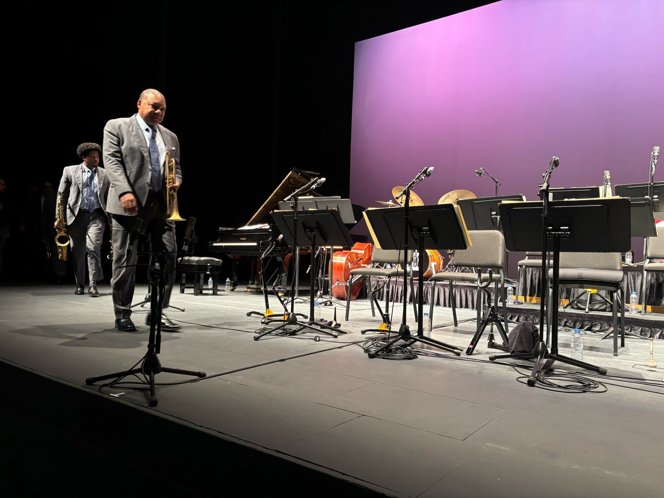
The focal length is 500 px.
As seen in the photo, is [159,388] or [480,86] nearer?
[159,388]

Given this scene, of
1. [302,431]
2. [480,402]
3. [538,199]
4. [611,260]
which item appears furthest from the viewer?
[538,199]

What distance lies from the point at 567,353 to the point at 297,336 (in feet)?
6.05

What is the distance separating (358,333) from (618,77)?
218 inches

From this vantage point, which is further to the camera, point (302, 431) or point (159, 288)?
point (159, 288)

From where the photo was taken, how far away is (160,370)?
6.91 feet

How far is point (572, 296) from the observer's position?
538 cm

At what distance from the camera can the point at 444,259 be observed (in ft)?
24.8

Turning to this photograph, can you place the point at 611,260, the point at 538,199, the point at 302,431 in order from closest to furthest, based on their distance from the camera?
the point at 302,431
the point at 611,260
the point at 538,199

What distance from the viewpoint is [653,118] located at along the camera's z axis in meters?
6.48

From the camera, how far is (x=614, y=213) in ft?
8.67

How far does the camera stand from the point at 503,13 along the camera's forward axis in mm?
7598

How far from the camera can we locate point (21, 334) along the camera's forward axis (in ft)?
10.2

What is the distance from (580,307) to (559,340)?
1.65m

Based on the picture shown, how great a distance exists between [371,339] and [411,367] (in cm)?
83

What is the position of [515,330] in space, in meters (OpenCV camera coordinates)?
(1.16, 0.52, 3.14)

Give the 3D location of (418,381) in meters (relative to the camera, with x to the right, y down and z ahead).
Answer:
(0.41, 0.64, 2.39)

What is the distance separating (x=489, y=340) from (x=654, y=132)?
4819 millimetres

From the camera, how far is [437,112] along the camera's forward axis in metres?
8.23

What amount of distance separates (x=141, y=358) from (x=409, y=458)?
5.59 ft

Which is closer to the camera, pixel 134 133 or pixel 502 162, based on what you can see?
pixel 134 133

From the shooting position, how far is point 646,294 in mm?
4848

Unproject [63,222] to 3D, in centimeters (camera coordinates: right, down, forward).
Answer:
(-321, -32, 593)
